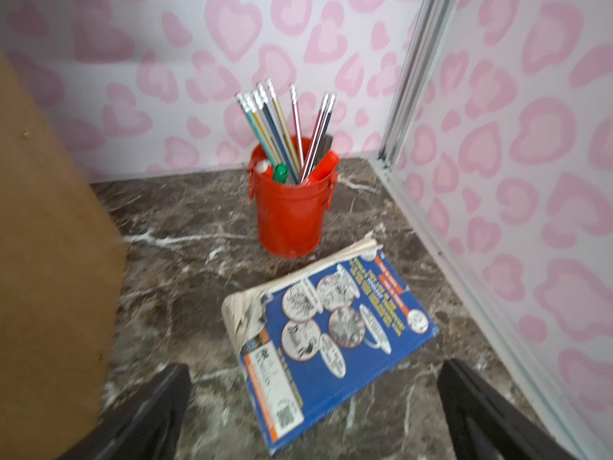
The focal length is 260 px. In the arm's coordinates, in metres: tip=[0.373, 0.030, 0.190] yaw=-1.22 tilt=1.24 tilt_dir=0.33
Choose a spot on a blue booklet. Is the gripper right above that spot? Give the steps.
Blue booklet: at (339, 339)
Where the gripper would land: (302, 449)
Error right in the image ≈ 0.033 m
Error up in the image ≈ 0.078 m
Image right, in the arm's axes = (cos(yaw), sin(yaw)) = (cos(-1.22), sin(-1.22)) = (0.344, -0.939)
Image up, in the arm's axes = (-sin(yaw), cos(yaw)) = (0.939, 0.344)
Move = error right · image right + error up · image up = 0.033 · (0.344, -0.939) + 0.078 · (0.939, 0.344) = (0.085, -0.004) m
New position = tip + move = (0.373, 0.030) + (0.085, -0.004) = (0.458, 0.026) m
Distance to move = √(0.085² + (-0.004)²) = 0.085 m
Lined up (within 0.02 m)? 0.085 ≥ 0.02, so no
